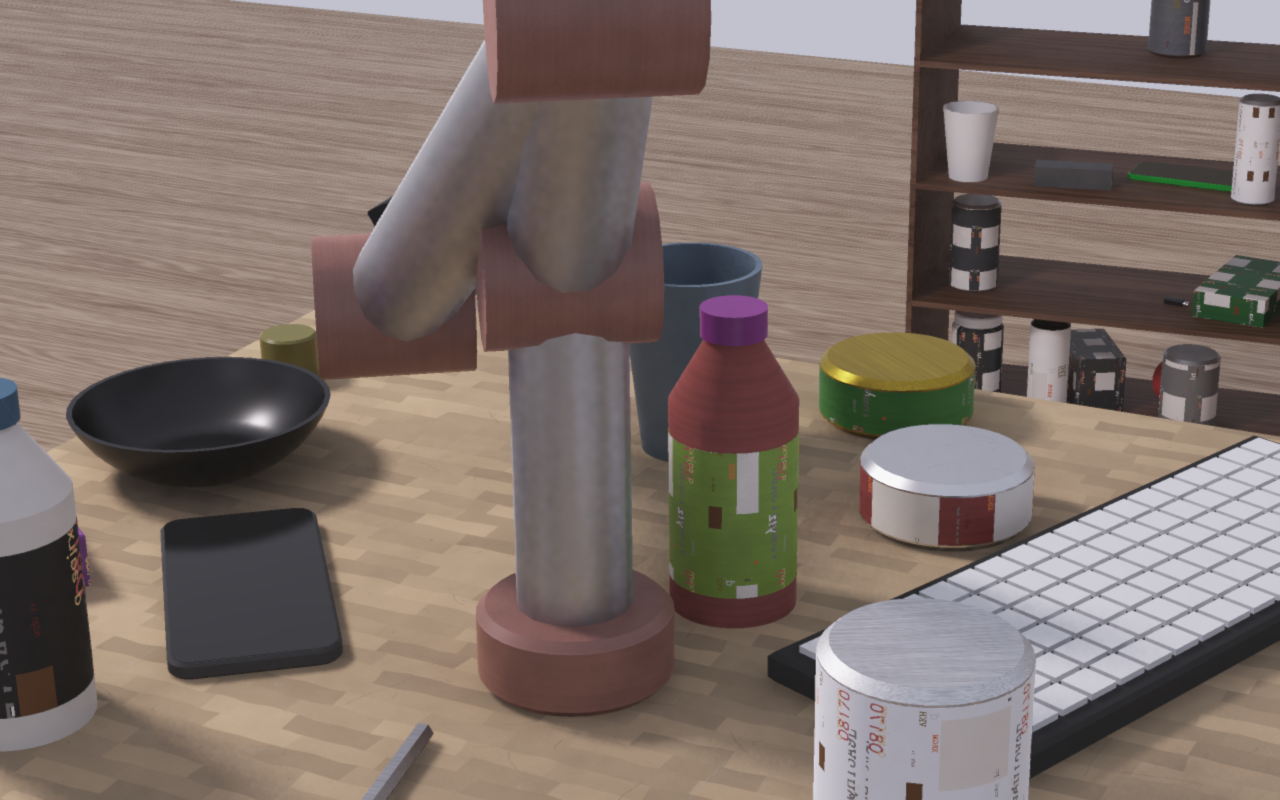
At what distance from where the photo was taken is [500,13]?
72.9 cm

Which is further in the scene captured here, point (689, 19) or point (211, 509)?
point (211, 509)

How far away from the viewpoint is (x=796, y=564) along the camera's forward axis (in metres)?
1.032

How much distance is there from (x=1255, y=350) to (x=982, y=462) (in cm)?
281.9

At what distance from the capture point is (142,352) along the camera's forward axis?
3840mm

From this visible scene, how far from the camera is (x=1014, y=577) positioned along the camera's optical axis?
102.5 centimetres

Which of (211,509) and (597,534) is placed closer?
(597,534)

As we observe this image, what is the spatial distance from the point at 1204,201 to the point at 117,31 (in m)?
4.072

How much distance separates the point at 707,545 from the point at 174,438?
14.16 inches

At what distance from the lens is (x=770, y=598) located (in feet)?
3.341

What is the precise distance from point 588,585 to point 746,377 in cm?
11.9

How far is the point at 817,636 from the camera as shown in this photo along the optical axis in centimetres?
98.0

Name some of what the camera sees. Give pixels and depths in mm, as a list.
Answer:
- phone [247, 594]: 1038 mm
- can [895, 383]: 1207 mm

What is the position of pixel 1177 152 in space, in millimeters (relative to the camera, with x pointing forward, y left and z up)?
(4947, -1173, 540)

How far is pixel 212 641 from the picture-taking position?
995 mm

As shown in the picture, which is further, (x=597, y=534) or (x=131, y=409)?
(x=131, y=409)

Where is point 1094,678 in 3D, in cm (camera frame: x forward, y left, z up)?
(93.6, -18.8, -11.5)

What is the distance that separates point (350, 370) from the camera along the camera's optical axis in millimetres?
1009
